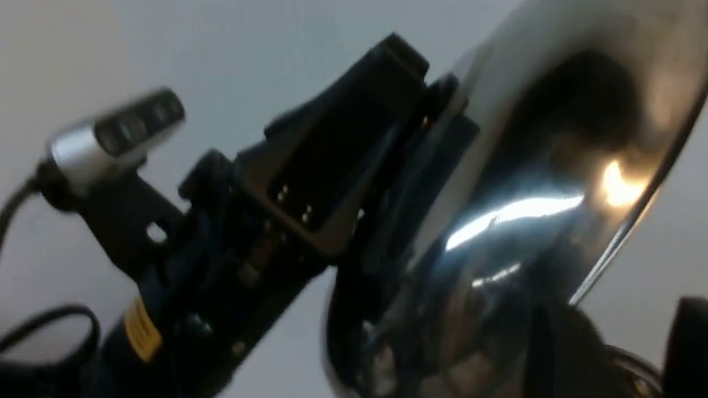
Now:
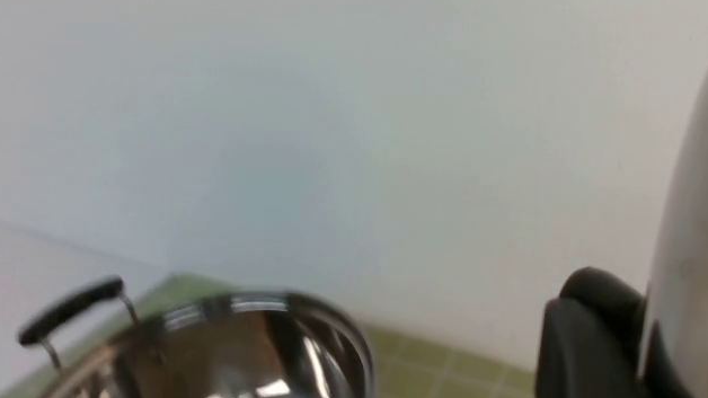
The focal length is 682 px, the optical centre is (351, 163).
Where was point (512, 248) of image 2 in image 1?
out of view
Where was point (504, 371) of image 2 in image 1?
out of view
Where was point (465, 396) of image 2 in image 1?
out of view
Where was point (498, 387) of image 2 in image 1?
out of view
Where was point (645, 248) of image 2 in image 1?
out of view
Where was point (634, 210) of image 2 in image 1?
out of view
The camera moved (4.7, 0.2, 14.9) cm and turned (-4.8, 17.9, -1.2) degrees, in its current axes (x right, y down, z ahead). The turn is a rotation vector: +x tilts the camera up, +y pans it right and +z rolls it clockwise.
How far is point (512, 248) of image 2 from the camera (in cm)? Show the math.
Same point in image 1: out of view, so can't triangulate
Estimated depth ≈ 54.4 cm
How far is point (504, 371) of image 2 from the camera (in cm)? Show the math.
Same point in image 1: out of view, so can't triangulate
Estimated depth ≈ 57.4 cm
